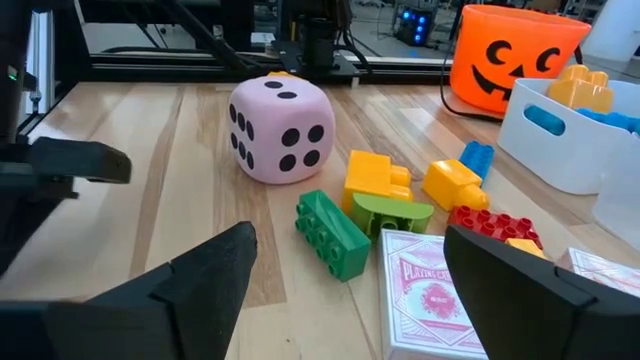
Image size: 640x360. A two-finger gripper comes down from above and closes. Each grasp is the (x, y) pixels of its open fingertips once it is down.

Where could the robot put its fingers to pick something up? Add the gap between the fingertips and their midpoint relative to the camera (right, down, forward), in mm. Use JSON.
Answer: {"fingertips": [[293, 212], [370, 277]], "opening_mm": 82, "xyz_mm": [6, 45, 243]}

